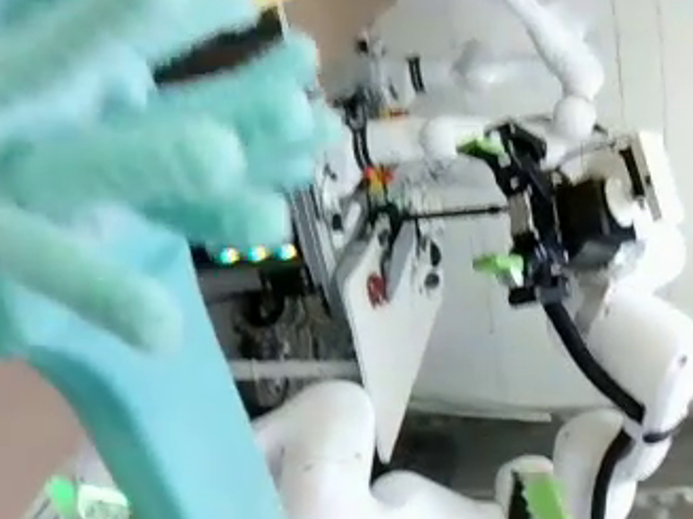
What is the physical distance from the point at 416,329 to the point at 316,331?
0.576 meters

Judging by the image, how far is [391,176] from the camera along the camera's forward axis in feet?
8.369

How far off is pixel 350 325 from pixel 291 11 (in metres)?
0.821

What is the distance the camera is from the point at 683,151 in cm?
322.5

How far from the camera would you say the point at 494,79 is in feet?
8.058

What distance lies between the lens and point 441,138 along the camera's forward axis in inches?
71.81

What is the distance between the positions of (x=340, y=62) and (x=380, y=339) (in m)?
0.831

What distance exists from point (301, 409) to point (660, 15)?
2.760m

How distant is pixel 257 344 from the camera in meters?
3.092

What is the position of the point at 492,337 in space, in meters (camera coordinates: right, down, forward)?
(0.761, 0.402, 3.932)

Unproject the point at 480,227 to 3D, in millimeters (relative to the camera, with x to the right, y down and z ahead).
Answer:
(646, -158, 3688)

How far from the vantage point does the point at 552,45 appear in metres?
1.709

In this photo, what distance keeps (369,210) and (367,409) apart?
4.630ft

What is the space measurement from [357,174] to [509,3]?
591 millimetres

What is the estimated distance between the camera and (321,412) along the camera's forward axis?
926 millimetres

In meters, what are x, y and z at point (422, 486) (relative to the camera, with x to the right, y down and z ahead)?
(0.099, 0.292, 0.962)

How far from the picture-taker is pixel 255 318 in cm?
308.8

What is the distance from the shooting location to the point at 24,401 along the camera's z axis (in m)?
0.711
